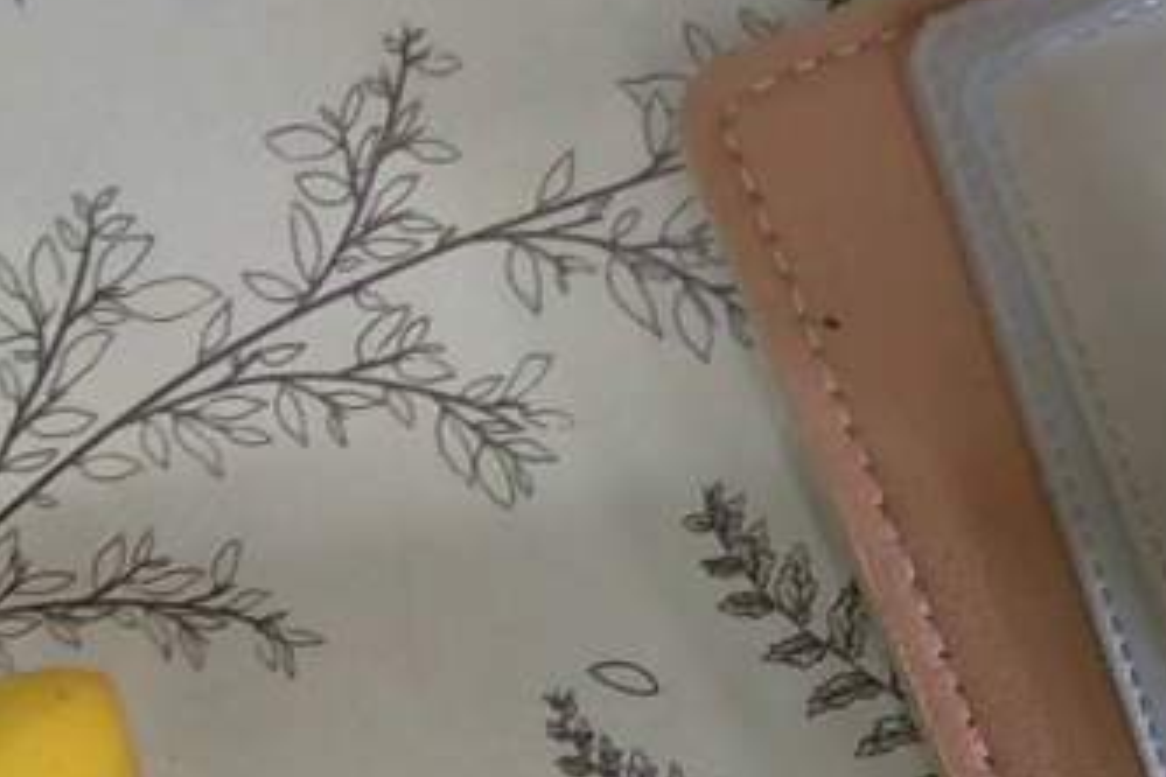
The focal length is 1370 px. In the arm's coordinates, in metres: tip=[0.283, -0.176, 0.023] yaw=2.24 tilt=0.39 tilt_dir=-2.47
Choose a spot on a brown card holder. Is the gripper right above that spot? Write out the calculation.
Brown card holder: at (814, 155)
Spot straight below the gripper: (807, 674)
Error right in the image ≈ 0.000 m
Error up in the image ≈ 0.039 m
Image right, in the arm's axes = (cos(yaw), sin(yaw)) = (cos(2.24), sin(2.24)) = (-0.620, 0.784)
Image up, in the arm's axes = (-sin(yaw), cos(yaw)) = (-0.784, -0.620)
Move = error right × image right + error up × image up = 0.000 × (-0.620, 0.784) + 0.039 × (-0.784, -0.620) = (-0.031, -0.024) m
New position = tip + move = (0.283, -0.176) + (-0.031, -0.024) = (0.252, -0.200) m
Distance to move = √((-0.031)² + (-0.024)²) = 0.039 m
Lined up (within 0.02 m)? 0.039 ≥ 0.02, so no
